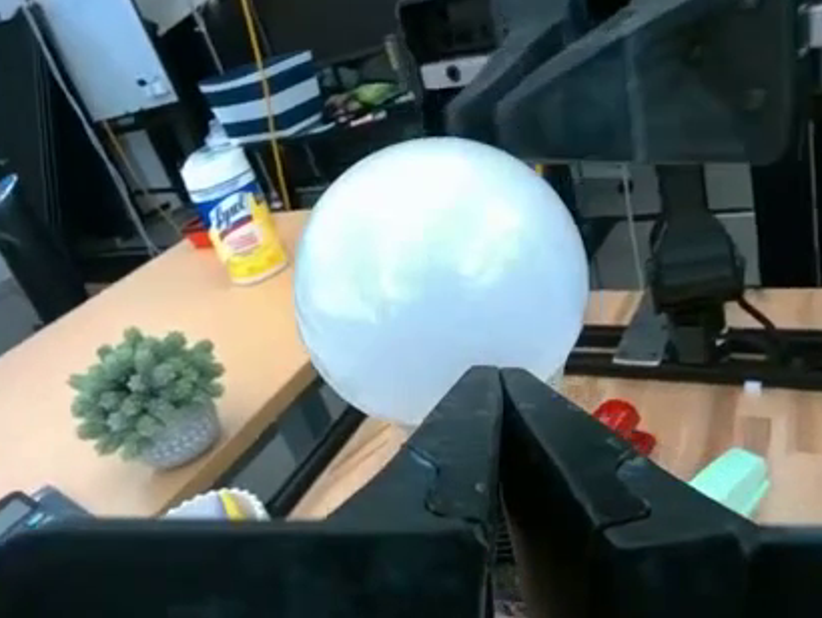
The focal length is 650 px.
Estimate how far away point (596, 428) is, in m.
0.080
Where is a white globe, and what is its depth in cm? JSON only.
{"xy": [438, 263], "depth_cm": 11.2}
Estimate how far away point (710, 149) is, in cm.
15.5
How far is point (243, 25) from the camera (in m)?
3.550
